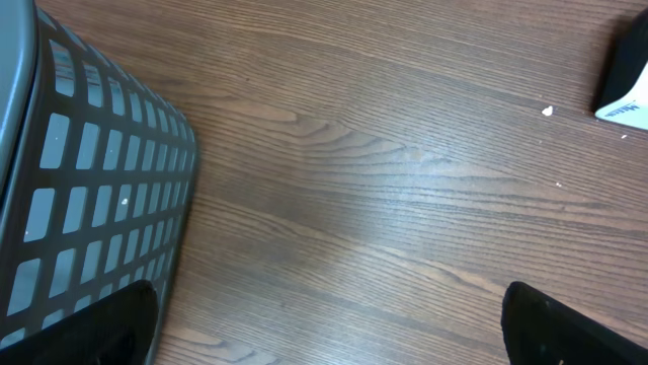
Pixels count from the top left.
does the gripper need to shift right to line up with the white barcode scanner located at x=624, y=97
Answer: Yep.
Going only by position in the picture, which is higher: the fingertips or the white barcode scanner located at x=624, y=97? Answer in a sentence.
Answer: The white barcode scanner located at x=624, y=97 is higher in the picture.
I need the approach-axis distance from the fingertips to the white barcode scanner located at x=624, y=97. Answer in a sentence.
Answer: Along where the gripper points, the separation between its tips and the white barcode scanner located at x=624, y=97 is 25.7 cm.
